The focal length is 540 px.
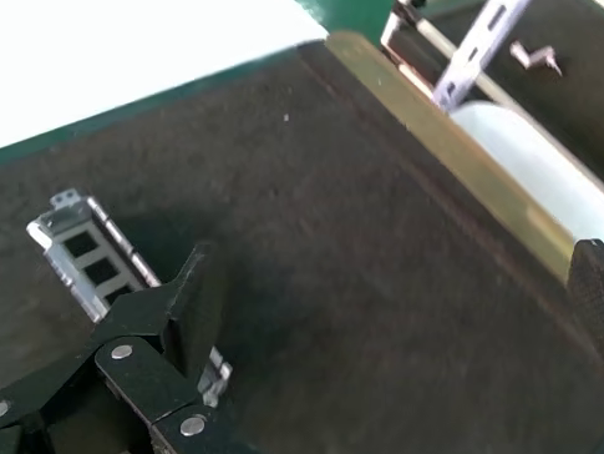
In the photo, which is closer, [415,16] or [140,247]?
[140,247]

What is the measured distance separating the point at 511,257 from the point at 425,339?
9.8 centimetres

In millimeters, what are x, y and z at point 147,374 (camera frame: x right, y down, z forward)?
(-27, 27, 101)

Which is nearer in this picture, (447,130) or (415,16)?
(447,130)

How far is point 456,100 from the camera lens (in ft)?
1.827

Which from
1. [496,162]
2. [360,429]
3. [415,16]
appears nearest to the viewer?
[360,429]

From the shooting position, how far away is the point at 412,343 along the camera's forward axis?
32.0cm

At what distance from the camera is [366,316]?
0.325 meters

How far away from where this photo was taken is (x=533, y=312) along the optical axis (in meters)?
0.348

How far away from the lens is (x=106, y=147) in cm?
35.7

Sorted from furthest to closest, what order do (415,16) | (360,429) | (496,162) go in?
1. (415,16)
2. (496,162)
3. (360,429)

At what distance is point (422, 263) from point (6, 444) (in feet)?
0.962

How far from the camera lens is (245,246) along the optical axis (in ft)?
1.108

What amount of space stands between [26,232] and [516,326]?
0.976 feet

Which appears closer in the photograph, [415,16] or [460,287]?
[460,287]

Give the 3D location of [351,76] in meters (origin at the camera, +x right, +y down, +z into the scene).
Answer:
(0.041, -0.120, 0.432)

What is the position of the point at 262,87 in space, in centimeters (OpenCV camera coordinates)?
(-2.8, -10.5, 41.5)

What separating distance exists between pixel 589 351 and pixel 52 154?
14.31 inches

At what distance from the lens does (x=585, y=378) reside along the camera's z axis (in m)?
0.328

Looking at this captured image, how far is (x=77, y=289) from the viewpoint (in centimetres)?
28.8

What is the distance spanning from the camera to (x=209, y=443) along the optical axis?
0.274 ft

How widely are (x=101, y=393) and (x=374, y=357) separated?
225 mm

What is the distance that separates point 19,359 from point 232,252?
0.120m
